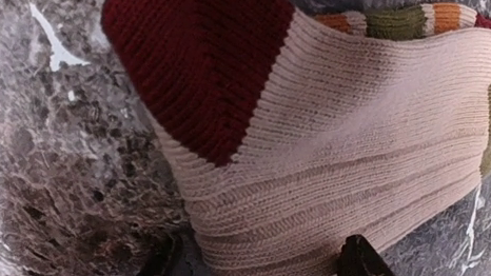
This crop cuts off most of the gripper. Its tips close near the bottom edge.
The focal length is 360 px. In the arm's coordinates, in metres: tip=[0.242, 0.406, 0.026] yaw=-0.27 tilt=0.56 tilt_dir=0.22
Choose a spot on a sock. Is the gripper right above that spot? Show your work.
Sock: pixel (308, 135)
Going straight down, the gripper lands at: (263, 273)
Offset right in the image ≈ 0.010 m
Offset up in the image ≈ 0.041 m
Image right, in the arm's axes = (cos(yaw), sin(yaw)) = (cos(-0.27), sin(-0.27)) = (0.964, -0.267)
Image up, in the arm's axes = (-sin(yaw), cos(yaw)) = (0.267, 0.964)
Move = offset right × image right + offset up × image up = 0.010 × (0.964, -0.267) + 0.041 × (0.267, 0.964) = (0.021, 0.037) m
Goal = tip + move = (0.242, 0.406) + (0.021, 0.037) = (0.263, 0.443) m
Length of the move = √(0.021² + 0.037²) = 0.043 m
Lined up (within 0.02 m)? 0.043 ≥ 0.02, so no
